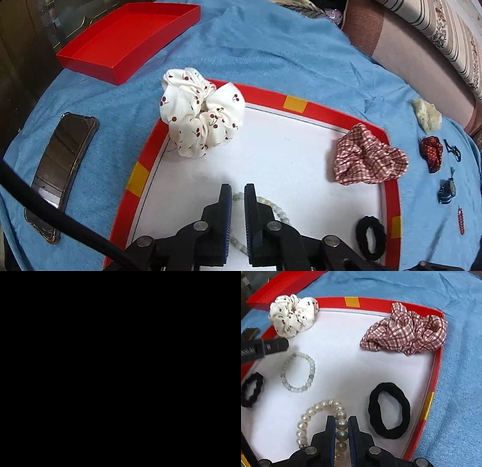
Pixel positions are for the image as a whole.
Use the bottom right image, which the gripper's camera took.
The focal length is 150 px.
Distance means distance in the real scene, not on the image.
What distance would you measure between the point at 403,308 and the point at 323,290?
23.5 centimetres

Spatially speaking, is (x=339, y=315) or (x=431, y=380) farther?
(x=339, y=315)

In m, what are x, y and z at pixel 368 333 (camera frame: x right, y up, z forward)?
(0.009, 0.039, 0.167)

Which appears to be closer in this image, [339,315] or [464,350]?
[464,350]

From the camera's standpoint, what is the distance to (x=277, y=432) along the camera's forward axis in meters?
0.144

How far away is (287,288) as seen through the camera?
1.059 ft

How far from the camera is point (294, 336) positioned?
0.234 meters

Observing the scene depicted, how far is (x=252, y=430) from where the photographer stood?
151 millimetres

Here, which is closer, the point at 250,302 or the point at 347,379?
the point at 347,379

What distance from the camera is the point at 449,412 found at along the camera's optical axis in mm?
133

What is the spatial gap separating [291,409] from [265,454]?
0.217 feet

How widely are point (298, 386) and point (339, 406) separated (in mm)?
65

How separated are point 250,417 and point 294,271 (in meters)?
0.575

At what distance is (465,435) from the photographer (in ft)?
0.379

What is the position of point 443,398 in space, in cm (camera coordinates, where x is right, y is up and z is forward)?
(8.6, -2.9, 14.2)

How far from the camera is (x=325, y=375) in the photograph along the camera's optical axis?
0.176 metres

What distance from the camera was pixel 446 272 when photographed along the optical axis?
27.0 centimetres
